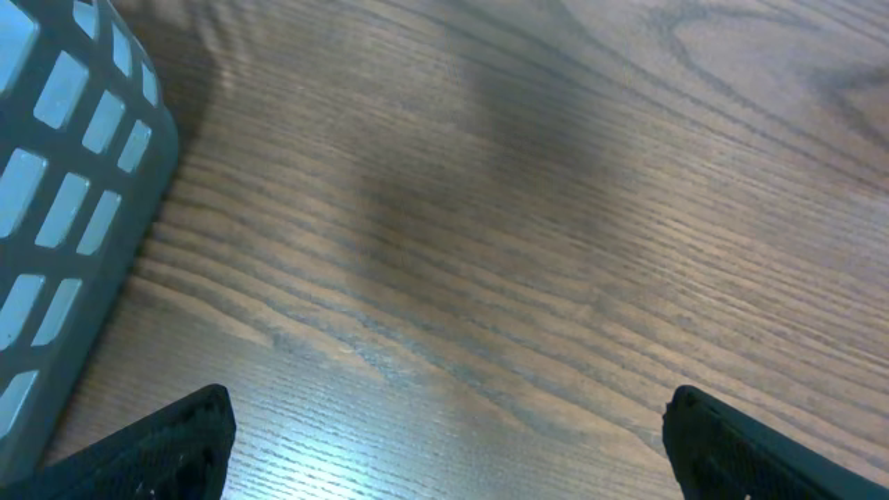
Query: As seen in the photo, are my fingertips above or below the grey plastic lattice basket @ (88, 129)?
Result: below
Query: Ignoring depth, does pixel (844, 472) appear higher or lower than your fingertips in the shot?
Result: lower
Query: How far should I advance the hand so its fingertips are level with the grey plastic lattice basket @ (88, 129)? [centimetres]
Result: 8.7
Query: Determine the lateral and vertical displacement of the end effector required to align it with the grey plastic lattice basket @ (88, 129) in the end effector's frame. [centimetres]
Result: 12.4 to the left, 4.2 up
